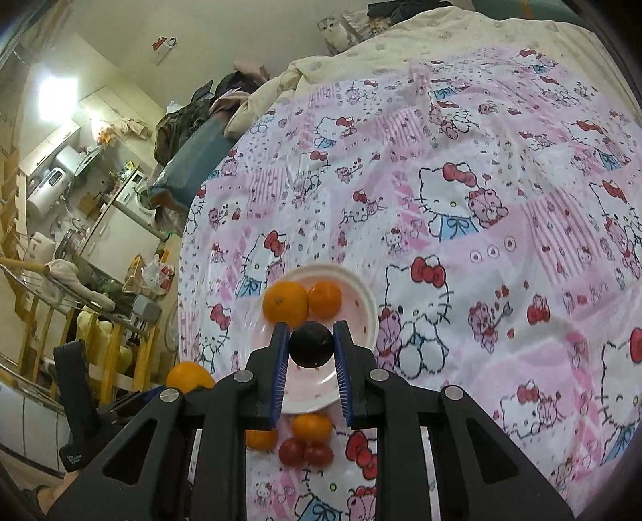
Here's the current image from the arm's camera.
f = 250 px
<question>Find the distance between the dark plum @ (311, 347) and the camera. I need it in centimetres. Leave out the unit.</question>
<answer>11.0</answer>
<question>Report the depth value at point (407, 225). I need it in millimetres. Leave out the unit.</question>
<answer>301</answer>
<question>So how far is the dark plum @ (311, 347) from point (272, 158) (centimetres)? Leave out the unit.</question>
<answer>56.5</answer>
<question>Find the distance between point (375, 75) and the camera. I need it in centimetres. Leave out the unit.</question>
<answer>57.3</answer>
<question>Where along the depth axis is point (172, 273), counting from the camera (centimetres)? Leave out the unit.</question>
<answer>183.6</answer>
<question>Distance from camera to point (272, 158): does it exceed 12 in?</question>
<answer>Yes</answer>
